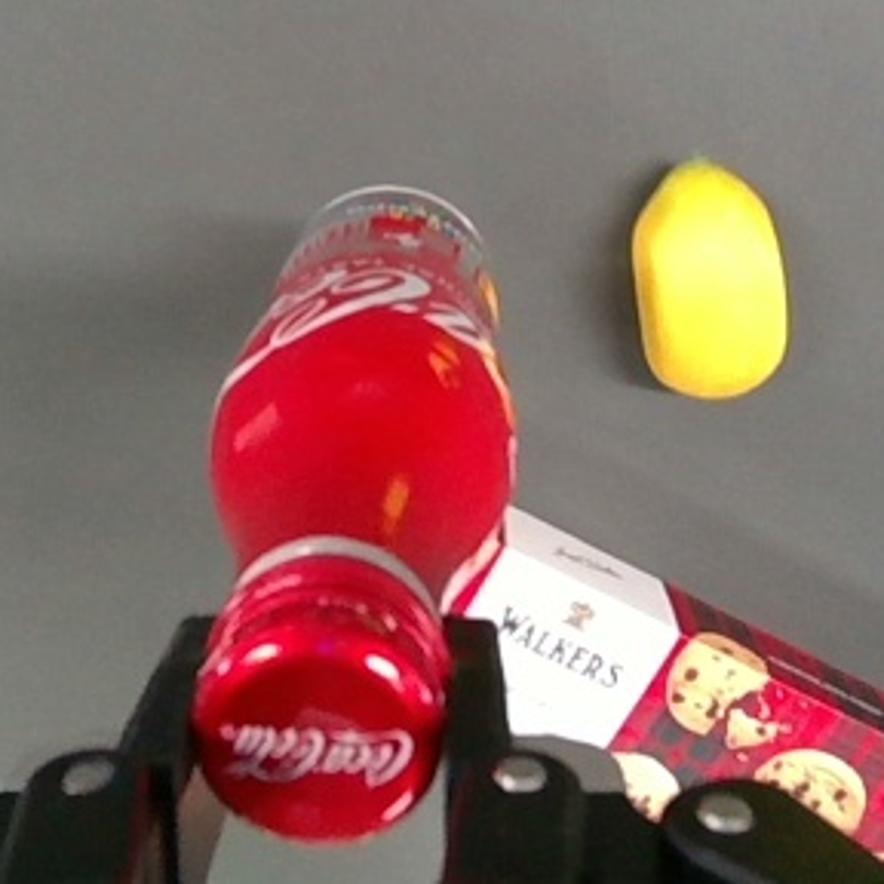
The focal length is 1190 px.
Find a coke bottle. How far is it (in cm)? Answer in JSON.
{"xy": [363, 431], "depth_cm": 16.7}
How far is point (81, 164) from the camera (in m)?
0.429
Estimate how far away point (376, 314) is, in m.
0.189
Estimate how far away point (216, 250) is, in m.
0.437
